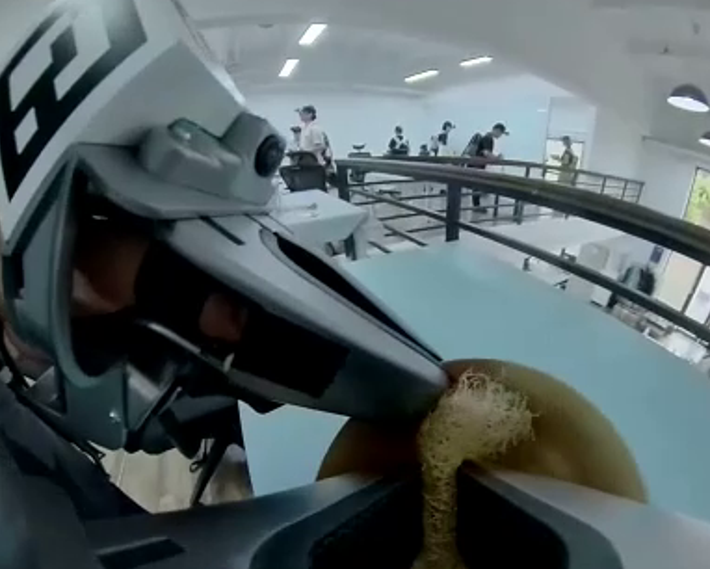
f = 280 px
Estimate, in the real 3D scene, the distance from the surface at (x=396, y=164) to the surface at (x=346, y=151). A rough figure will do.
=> 494 cm
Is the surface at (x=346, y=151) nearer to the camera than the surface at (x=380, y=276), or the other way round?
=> The surface at (x=380, y=276)
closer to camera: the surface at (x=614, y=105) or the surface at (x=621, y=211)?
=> The surface at (x=621, y=211)
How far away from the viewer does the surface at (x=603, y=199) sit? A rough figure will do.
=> 56 cm
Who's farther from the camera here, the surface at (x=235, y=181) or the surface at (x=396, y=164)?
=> The surface at (x=396, y=164)
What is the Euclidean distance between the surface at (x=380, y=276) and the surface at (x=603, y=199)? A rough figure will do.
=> 67 cm
